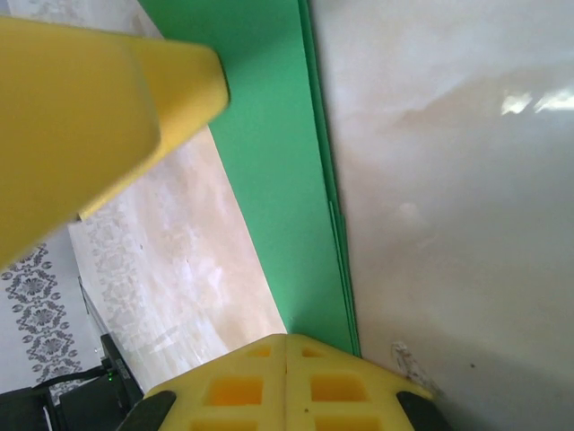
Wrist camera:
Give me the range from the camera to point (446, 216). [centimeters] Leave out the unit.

5.2

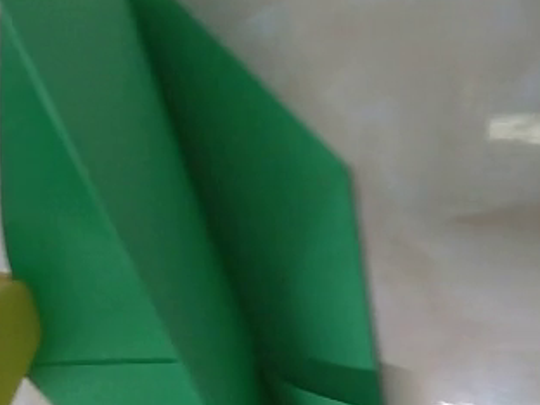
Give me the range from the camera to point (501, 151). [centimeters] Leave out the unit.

11.3

